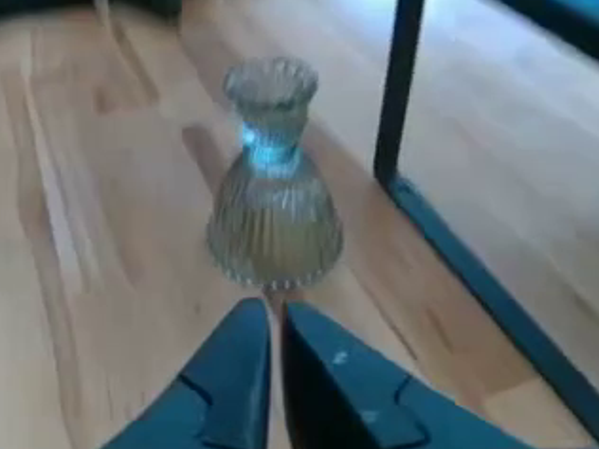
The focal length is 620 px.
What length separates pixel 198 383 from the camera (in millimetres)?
71

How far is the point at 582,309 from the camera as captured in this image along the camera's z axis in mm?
284

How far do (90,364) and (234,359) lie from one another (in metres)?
0.199

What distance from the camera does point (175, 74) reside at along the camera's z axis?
16.84 inches

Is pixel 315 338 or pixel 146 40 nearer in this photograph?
pixel 315 338

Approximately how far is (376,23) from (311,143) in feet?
0.519

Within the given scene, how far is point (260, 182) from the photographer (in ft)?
0.934

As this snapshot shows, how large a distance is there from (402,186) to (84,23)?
31.0cm

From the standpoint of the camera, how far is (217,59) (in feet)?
1.452

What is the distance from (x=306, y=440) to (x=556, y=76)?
39.5 cm

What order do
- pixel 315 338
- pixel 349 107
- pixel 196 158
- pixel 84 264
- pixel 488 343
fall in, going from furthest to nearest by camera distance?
pixel 349 107
pixel 196 158
pixel 84 264
pixel 488 343
pixel 315 338

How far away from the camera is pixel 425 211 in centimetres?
32.5

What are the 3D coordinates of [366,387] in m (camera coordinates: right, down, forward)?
(0.007, 0.019, 0.072)

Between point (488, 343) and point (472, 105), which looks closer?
point (488, 343)

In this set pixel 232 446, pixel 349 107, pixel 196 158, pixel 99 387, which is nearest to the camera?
pixel 232 446

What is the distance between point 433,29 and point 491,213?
0.657 feet

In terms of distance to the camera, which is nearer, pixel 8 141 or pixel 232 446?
pixel 232 446

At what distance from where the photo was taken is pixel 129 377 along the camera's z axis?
0.251m

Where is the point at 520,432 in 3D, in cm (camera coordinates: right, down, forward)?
(8.1, 7.8, 24.0)

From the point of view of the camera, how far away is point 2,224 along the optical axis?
0.315 meters

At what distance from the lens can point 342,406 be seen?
70mm

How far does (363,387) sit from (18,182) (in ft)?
1.055

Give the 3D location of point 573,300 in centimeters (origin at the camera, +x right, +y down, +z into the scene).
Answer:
(11.9, 3.3, 28.8)
